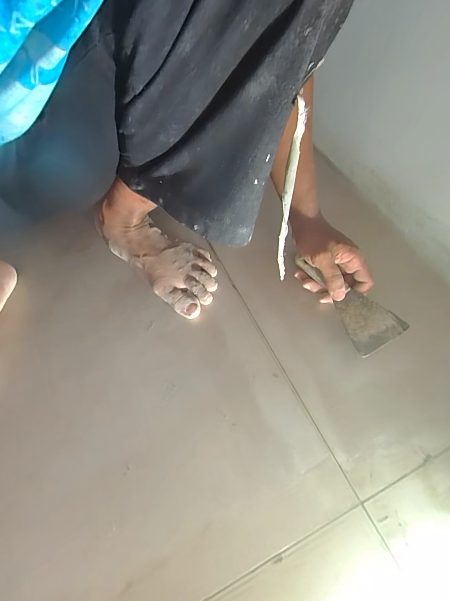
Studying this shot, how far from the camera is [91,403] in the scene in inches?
14.48

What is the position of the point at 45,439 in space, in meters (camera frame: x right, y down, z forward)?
(-0.212, 0.164, 0.351)

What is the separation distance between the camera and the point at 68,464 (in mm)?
335

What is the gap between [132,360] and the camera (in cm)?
38.7

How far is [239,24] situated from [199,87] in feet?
0.136

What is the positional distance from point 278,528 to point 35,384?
0.332 metres

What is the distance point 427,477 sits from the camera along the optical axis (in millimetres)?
319

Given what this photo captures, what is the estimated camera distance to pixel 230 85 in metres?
0.195

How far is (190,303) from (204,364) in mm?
83

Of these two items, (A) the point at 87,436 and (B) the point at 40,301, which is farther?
(B) the point at 40,301

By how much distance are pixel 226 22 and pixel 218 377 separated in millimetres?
328

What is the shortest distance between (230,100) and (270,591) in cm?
41.0

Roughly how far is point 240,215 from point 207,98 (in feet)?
0.286

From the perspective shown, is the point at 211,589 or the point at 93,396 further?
the point at 93,396

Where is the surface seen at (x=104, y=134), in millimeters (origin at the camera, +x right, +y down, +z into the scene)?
(-107, -148, 265)

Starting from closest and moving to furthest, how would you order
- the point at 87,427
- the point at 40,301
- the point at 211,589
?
the point at 211,589 < the point at 87,427 < the point at 40,301

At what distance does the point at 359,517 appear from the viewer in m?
0.304

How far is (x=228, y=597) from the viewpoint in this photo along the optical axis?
0.270m

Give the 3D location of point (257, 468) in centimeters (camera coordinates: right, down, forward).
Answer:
(3.6, 18.2, 32.4)

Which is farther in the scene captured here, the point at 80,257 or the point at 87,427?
the point at 80,257

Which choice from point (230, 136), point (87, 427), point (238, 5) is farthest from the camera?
point (87, 427)

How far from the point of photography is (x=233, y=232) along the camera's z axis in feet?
0.870

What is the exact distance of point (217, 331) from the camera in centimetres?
40.8
